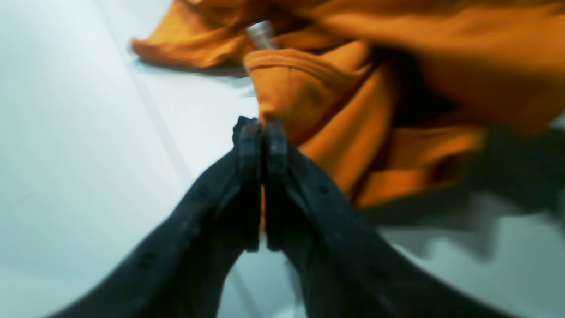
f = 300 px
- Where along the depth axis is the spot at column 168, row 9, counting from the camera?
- 289 mm
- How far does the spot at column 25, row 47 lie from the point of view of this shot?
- 275 mm
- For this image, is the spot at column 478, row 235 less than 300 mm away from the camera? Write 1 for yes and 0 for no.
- 1
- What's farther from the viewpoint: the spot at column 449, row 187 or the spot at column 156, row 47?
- the spot at column 156, row 47
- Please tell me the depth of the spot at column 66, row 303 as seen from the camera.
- 166 mm
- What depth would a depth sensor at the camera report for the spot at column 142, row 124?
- 224 mm
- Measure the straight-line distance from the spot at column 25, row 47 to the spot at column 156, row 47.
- 150 mm
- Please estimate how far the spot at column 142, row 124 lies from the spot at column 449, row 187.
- 219 mm
